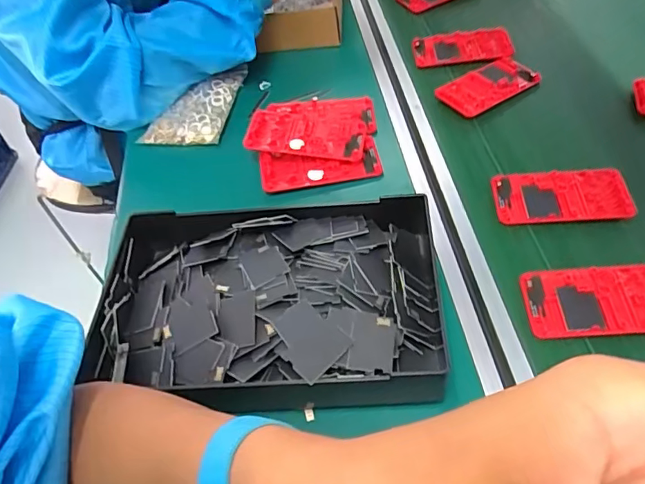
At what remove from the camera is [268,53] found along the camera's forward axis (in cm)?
70.4

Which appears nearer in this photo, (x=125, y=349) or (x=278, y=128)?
(x=125, y=349)

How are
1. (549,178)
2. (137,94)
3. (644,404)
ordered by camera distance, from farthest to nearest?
1. (137,94)
2. (549,178)
3. (644,404)

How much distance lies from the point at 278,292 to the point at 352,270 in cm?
5.8

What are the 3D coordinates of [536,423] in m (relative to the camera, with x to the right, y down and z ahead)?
(0.051, 0.043, 0.118)

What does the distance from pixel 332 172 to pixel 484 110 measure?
0.640 ft

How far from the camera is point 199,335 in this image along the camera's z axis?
1.201 ft

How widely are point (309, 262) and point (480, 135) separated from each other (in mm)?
281

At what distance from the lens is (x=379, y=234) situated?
42.1 centimetres

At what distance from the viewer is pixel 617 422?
0.11 metres

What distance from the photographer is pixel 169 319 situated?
383 mm

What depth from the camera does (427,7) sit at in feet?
2.50

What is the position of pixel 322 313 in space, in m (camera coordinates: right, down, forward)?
(0.000, 0.052, 0.370)

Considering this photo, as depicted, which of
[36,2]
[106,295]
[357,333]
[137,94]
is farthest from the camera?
[137,94]

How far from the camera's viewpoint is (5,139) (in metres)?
1.72

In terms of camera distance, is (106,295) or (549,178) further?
(549,178)

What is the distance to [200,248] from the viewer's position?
43.2 cm

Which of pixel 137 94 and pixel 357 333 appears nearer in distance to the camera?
pixel 357 333

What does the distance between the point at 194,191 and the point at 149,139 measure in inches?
3.25

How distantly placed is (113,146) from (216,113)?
246 millimetres

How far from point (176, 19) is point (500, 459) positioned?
602 mm

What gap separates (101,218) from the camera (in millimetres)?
1883

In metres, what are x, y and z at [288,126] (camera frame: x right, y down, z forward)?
(-0.036, -0.124, 0.556)
